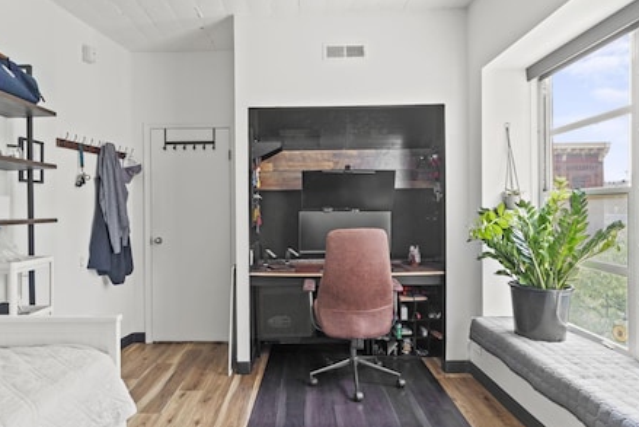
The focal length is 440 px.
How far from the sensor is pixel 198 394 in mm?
2920

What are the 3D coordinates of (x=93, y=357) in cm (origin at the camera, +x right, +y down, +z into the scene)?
(-86, 55, 160)

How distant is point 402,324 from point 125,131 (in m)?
3.07

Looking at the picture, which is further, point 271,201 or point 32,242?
point 271,201

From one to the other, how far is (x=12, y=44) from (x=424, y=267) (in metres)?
3.34

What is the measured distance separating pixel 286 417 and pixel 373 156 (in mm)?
2297

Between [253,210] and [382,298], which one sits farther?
[253,210]

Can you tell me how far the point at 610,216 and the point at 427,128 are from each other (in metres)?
1.74

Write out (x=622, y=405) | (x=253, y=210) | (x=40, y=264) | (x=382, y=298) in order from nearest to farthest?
1. (x=622, y=405)
2. (x=40, y=264)
3. (x=382, y=298)
4. (x=253, y=210)

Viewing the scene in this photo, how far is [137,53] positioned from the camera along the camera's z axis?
412 cm

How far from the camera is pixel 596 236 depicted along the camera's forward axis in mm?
2410

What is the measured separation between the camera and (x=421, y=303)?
382 centimetres

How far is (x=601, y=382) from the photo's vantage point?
2031 mm

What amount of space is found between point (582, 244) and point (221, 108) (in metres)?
3.09

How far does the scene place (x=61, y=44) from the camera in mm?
3181

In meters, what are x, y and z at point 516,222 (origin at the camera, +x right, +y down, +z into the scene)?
(1.19, 0.06, 2.79)

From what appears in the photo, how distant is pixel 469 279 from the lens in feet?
11.4

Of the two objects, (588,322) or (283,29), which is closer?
(588,322)

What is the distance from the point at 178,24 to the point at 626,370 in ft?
12.2

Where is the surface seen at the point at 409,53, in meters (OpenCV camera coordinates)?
(0.68, -1.23, 3.49)

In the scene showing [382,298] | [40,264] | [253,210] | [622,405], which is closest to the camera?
[622,405]

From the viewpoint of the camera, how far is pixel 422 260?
407 centimetres

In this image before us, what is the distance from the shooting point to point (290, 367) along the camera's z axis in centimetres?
348
